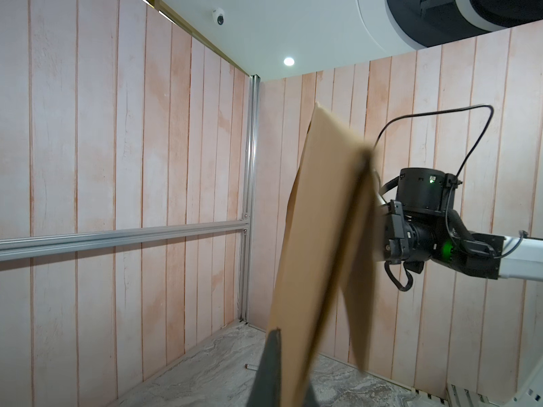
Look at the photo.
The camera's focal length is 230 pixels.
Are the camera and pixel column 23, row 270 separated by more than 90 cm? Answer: No.
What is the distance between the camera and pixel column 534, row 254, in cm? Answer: ~30.1 cm.
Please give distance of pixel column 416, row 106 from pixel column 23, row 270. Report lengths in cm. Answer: ~101.9 cm.
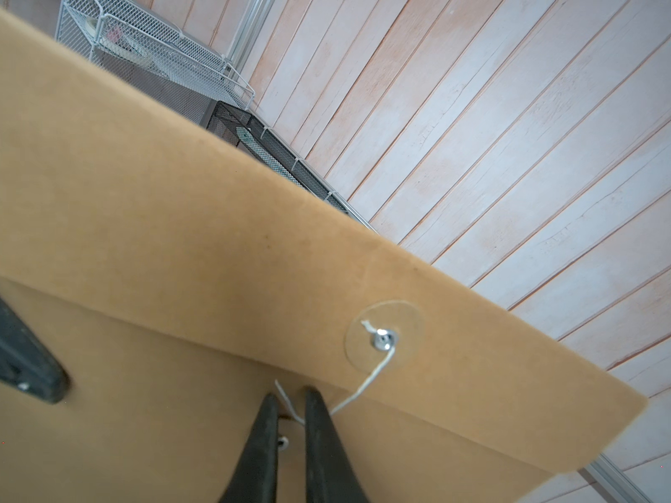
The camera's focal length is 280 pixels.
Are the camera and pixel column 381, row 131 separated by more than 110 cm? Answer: No.
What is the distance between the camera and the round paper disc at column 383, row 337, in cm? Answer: ~9.4 cm.
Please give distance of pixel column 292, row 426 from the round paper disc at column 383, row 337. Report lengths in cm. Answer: ~4.3 cm.
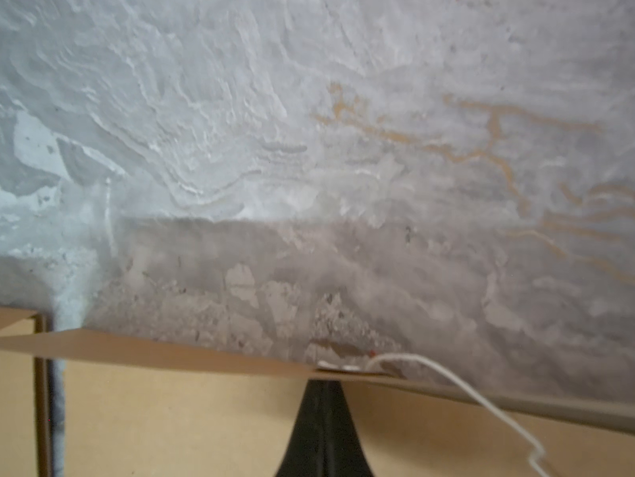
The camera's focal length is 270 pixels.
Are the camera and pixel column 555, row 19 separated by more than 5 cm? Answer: Yes.
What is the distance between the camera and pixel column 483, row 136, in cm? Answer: ~8.3 cm.
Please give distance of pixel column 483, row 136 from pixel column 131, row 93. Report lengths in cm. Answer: ~13.1 cm.
